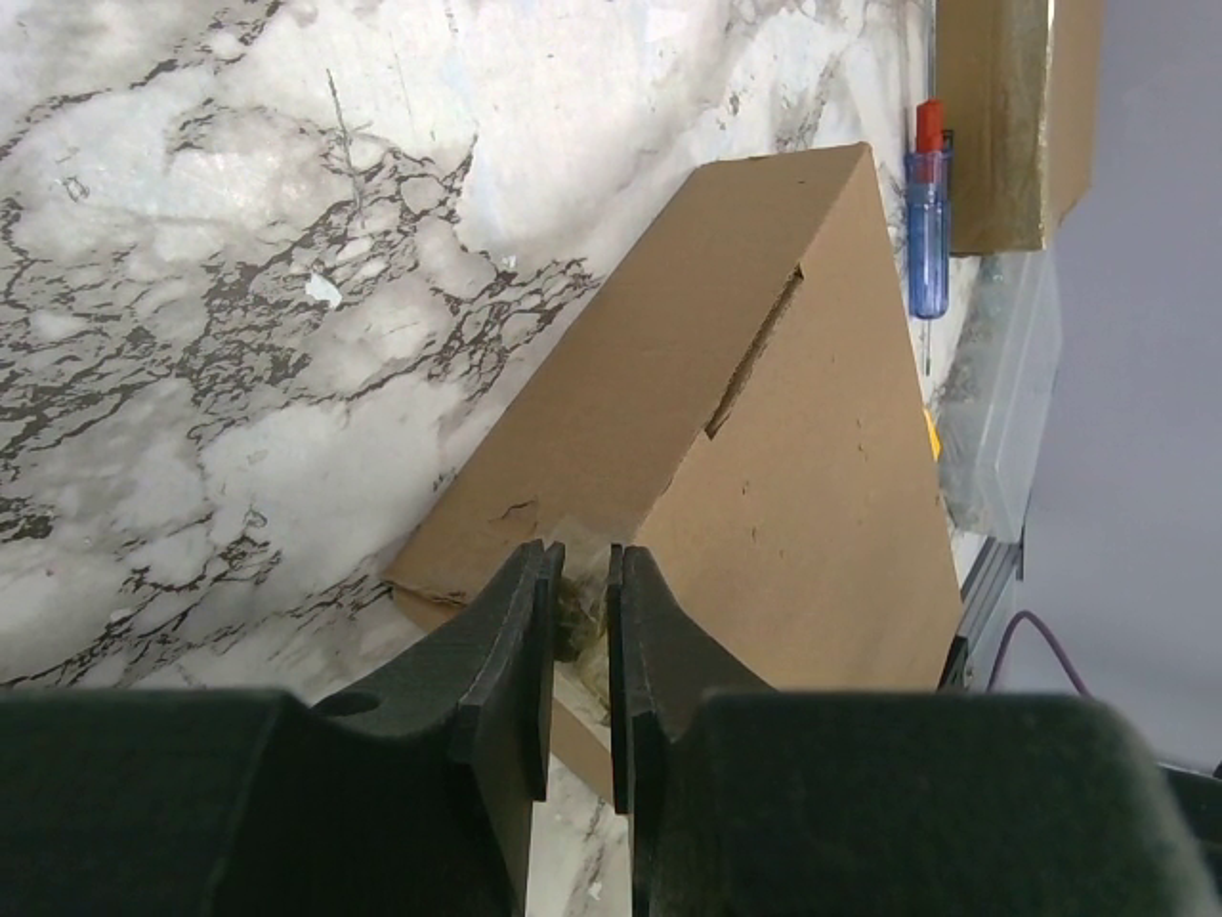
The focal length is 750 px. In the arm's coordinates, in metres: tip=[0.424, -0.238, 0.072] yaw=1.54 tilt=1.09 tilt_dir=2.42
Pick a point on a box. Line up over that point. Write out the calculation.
Box: at (722, 419)
Spot straight below the gripper: (461, 537)
Offset right in the picture ≈ 0.044 m
Offset up in the picture ≈ 0.026 m
Picture right, in the arm's axes = (cos(yaw), sin(yaw)) = (cos(1.54), sin(1.54)) = (0.031, 1.000)
Picture up, in the arm's axes = (-sin(yaw), cos(yaw)) = (-1.000, 0.031)
Move = offset right × picture right + offset up × picture up = 0.044 × (0.031, 1.000) + 0.026 × (-1.000, 0.031) = (-0.025, 0.045) m
Target = tip + move = (0.424, -0.238) + (-0.025, 0.045) = (0.399, -0.193) m
Distance to move = √((-0.025)² + 0.045²) = 0.051 m
Lined up before moving (within 0.02 m)? 0.051 ≥ 0.02, so no
